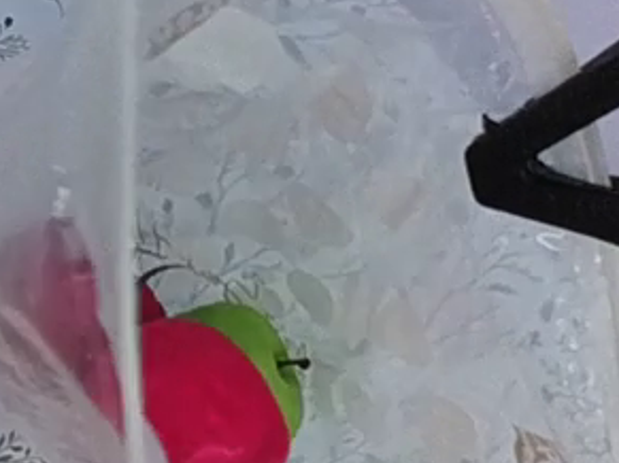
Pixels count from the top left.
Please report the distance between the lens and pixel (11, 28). 429 millimeters
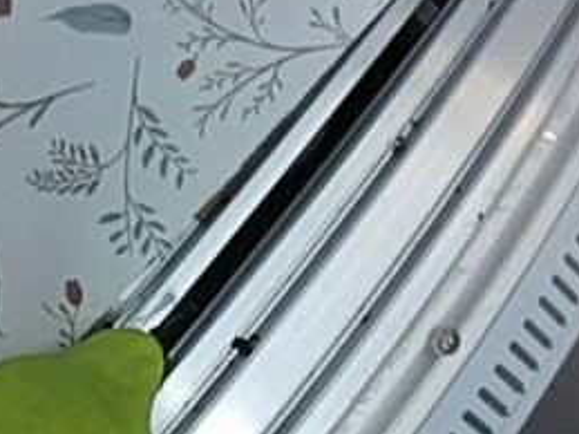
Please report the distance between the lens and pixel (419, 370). 282 millimeters
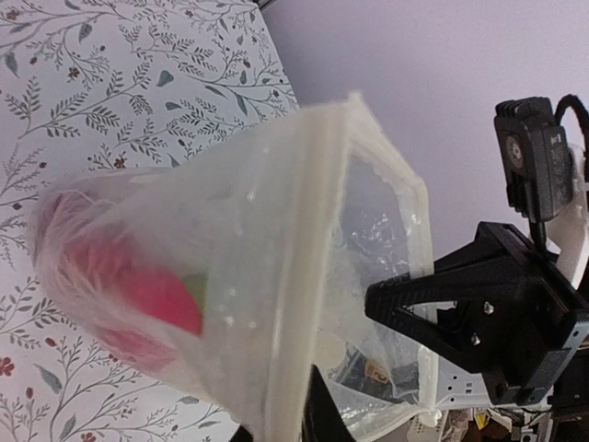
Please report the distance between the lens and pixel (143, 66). 314 millimeters
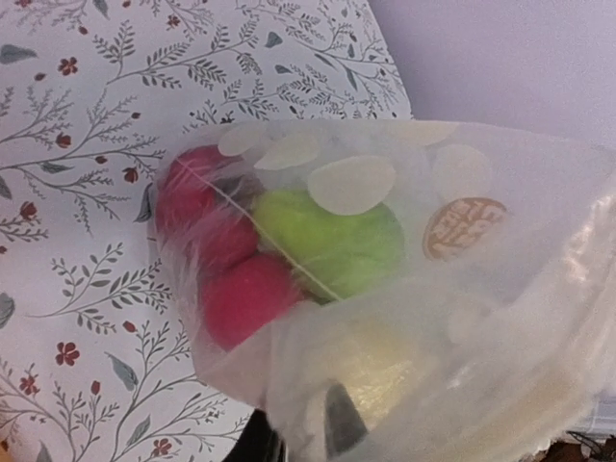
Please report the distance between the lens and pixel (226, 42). 277 millimeters
